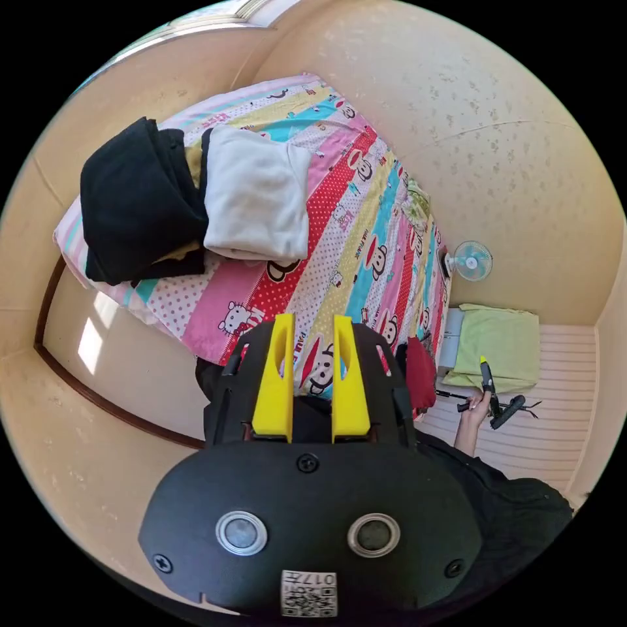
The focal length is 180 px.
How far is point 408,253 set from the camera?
3.317 ft

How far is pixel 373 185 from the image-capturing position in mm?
798

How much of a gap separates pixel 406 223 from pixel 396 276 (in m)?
0.446

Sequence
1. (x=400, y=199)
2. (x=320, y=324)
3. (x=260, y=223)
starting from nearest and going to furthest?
(x=260, y=223)
(x=320, y=324)
(x=400, y=199)

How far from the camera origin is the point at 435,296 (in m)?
1.271

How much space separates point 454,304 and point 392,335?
78.07 inches

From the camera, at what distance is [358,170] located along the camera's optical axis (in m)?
0.732

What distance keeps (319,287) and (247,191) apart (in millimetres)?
370

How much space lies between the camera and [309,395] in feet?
1.904

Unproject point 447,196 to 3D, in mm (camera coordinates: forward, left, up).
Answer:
(1060, -1053, 996)

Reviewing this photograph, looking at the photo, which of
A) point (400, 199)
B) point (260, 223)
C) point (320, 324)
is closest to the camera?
point (260, 223)

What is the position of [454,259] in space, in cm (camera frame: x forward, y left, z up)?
(135.7, -125.9, 55.0)

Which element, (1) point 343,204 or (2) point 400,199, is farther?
(2) point 400,199

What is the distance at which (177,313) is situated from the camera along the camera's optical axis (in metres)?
0.359

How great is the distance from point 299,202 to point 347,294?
389mm

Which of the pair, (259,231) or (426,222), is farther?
(426,222)

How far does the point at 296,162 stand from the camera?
0.328m

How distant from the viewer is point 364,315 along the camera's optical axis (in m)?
0.733

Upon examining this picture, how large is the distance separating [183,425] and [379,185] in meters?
1.796

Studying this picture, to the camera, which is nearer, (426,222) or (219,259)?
(219,259)

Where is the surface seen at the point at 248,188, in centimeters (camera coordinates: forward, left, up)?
(27.7, 12.6, 24.3)

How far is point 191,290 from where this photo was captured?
14.88 inches

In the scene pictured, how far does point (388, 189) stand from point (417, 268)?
1.753ft
